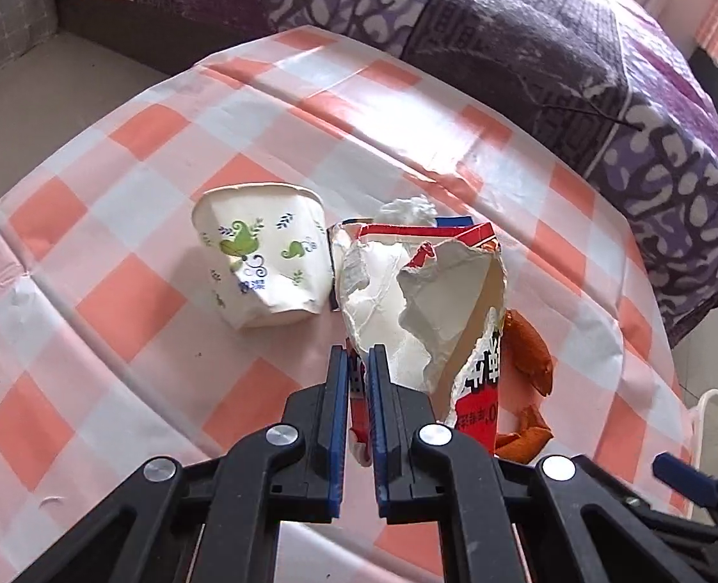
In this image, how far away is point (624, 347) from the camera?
273mm

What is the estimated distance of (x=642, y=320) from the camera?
0.31 m

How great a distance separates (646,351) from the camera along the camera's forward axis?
293 millimetres

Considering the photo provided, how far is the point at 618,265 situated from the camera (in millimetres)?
323

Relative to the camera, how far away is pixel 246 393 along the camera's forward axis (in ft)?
0.69

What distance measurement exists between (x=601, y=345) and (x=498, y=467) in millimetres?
249

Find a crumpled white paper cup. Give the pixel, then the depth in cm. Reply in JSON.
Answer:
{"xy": [264, 262], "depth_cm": 21.0}

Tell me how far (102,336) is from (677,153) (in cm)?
58.4

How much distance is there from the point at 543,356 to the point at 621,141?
306mm

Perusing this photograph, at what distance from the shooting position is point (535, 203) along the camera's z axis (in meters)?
0.32

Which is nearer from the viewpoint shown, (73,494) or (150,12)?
(73,494)

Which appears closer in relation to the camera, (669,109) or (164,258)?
(164,258)

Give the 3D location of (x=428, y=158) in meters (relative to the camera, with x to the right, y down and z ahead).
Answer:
(0.058, -0.110, 0.310)

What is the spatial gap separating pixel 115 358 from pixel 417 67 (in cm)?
43.4

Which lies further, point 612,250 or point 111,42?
point 111,42

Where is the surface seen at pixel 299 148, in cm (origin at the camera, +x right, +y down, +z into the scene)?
(-4.7, -11.2, 29.2)

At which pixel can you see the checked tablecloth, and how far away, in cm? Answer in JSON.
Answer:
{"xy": [111, 300], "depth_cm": 21.5}

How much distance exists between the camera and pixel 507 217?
11.80 inches

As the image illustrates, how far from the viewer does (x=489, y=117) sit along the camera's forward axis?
376 mm

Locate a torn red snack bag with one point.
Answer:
(430,313)
